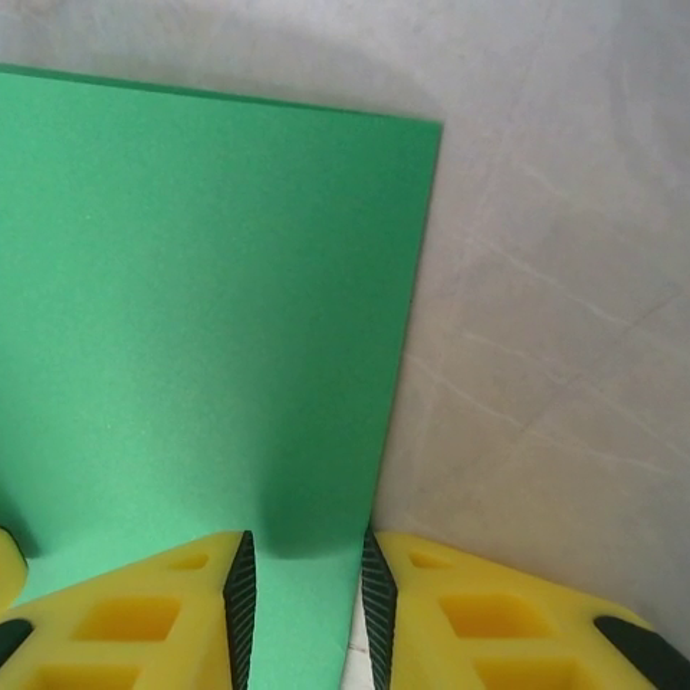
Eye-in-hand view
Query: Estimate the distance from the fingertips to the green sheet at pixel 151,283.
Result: 51 millimetres
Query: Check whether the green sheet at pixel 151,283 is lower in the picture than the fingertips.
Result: no
